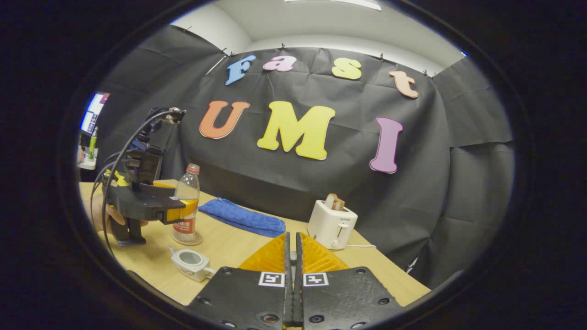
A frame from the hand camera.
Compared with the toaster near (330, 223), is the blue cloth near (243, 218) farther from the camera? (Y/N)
Y.
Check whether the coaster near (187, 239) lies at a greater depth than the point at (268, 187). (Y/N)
N.
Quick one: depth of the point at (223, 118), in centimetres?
About 78.2 cm.
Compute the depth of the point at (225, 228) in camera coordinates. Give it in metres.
About 0.438 m.
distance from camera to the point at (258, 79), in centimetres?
About 80.2 cm.
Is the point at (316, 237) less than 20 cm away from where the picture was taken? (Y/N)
N.
